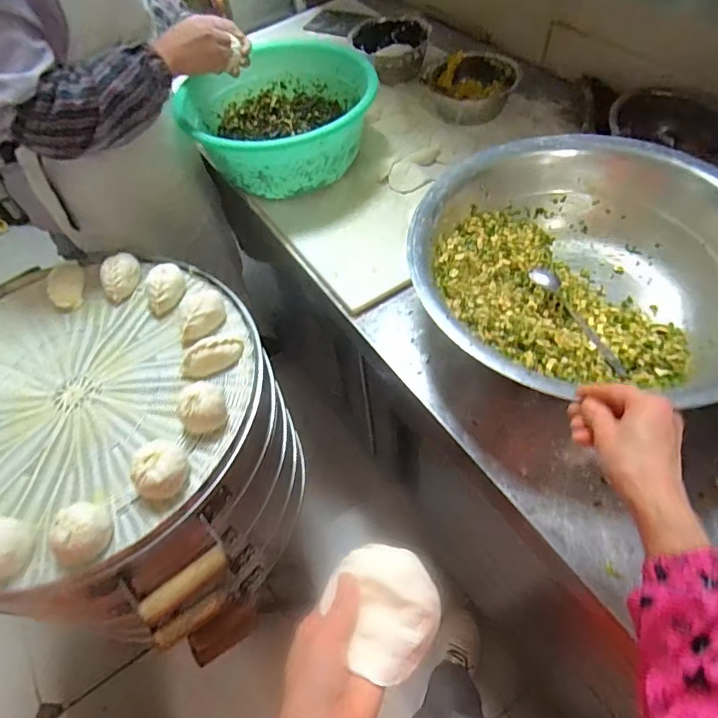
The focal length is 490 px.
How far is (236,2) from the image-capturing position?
1.272 meters

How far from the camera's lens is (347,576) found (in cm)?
40.1

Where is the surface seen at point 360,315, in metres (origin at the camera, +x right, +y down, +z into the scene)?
(0.002, -0.071, 0.797)

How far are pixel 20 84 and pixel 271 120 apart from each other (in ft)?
1.540

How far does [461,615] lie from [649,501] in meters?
0.986

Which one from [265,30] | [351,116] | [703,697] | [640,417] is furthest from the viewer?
[265,30]

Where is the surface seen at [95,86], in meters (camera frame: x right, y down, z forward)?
(-0.364, -0.377, 0.681)

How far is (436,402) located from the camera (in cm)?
71.1

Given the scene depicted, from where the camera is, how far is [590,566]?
1.872 ft

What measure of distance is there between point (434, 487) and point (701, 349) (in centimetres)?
72.6

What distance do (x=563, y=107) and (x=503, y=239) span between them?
17.73 inches

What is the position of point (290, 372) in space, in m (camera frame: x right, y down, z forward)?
(-0.229, 0.045, 1.637)

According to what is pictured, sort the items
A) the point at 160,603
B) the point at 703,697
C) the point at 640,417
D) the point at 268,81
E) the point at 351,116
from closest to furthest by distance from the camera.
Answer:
the point at 703,697, the point at 640,417, the point at 160,603, the point at 351,116, the point at 268,81

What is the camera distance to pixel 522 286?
72.1cm

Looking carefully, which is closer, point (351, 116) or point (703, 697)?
point (703, 697)

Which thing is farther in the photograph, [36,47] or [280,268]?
[280,268]

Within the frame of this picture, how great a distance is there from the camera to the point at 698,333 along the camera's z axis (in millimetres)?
681

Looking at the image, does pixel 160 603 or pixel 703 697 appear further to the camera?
pixel 160 603

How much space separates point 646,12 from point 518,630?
4.220ft

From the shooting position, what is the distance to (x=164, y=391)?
727mm

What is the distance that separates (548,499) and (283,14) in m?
1.374

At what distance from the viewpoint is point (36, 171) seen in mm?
805

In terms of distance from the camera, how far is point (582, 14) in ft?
3.219
